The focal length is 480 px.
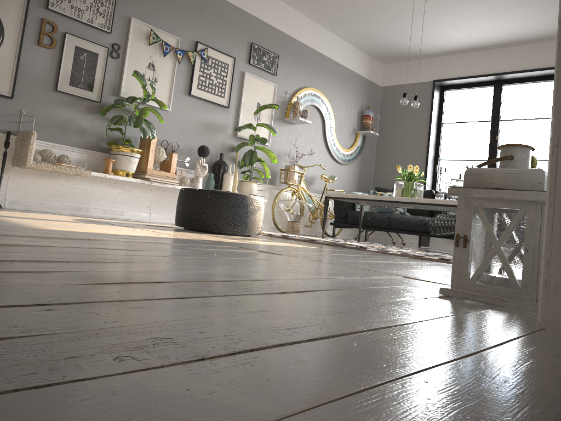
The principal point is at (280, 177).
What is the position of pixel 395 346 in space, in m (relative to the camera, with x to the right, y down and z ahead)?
(0.17, 0.25, 0.72)

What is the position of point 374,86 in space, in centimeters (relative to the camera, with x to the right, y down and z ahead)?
(157, -151, 812)

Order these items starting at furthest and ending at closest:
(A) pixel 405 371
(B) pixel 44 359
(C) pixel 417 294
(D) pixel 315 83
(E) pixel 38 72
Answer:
(D) pixel 315 83 → (E) pixel 38 72 → (C) pixel 417 294 → (A) pixel 405 371 → (B) pixel 44 359

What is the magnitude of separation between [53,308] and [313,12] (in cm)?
638

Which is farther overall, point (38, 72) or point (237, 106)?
point (237, 106)

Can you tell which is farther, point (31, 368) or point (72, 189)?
point (72, 189)

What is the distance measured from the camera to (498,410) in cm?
49

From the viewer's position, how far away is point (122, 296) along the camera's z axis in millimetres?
851

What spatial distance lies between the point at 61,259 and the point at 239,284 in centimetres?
47

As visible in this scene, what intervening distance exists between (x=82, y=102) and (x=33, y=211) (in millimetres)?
1084

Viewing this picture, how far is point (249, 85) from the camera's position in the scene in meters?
5.93

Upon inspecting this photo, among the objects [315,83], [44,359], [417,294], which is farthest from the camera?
[315,83]

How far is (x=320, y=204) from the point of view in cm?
710

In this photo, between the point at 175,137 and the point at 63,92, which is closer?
the point at 63,92

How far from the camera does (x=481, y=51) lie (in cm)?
721

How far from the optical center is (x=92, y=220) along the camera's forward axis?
12.0ft

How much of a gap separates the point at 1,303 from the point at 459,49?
24.7ft

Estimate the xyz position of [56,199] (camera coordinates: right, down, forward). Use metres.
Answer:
(-1.96, 0.20, 4.25)

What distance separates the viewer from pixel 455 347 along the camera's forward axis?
2.49 ft

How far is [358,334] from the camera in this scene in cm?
77

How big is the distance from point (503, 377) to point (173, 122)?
4819 mm

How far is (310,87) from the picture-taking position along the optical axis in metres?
6.85

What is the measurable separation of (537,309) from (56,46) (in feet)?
13.8
